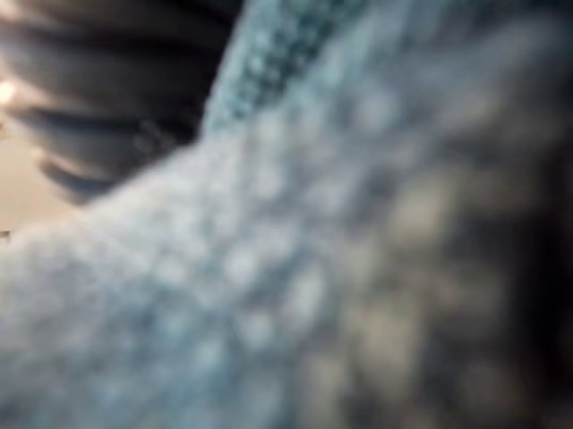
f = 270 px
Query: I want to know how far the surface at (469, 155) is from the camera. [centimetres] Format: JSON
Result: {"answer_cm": 4.8}
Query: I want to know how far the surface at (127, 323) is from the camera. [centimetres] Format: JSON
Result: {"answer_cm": 7.2}
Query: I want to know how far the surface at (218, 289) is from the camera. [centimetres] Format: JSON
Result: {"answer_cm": 7.6}
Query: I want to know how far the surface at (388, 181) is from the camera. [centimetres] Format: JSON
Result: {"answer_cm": 6.7}
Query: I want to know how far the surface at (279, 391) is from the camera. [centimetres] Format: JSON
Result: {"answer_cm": 6.0}
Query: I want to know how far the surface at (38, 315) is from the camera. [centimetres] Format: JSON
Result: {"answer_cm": 7.7}
